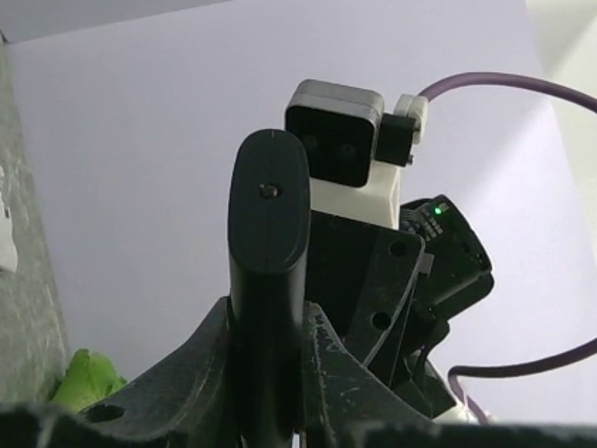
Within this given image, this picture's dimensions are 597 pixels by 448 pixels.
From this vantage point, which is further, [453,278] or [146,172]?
[146,172]

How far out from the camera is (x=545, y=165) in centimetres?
95.0

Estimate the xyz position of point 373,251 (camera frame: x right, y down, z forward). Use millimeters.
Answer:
(33, 12, 242)

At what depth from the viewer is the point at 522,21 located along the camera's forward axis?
996 mm

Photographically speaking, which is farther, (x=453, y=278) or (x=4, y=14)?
(x=4, y=14)

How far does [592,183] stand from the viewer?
3.437 feet

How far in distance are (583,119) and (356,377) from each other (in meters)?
1.14

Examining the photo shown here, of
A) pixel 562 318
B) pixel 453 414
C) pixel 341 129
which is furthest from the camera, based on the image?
pixel 562 318

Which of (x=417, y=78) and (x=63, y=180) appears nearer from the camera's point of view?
(x=63, y=180)

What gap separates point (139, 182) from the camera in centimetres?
86.2

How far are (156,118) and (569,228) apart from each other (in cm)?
70.6

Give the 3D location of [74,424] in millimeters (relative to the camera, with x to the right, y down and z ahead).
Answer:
(-16, 15, 40)

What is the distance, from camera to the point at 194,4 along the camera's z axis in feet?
3.03

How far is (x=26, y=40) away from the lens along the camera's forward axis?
2.913 feet

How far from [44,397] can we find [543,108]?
89.1 cm

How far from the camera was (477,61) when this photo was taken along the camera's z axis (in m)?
0.97

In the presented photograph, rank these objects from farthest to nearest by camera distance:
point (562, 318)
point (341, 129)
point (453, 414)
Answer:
point (562, 318)
point (453, 414)
point (341, 129)

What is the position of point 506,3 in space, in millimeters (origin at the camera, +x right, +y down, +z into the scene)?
(371, -393, 999)

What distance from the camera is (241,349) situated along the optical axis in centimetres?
10.3

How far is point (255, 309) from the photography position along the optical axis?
0.305ft

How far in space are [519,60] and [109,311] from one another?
31.65 inches

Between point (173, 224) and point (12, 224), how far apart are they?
240 mm

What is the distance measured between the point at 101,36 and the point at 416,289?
30.48 inches
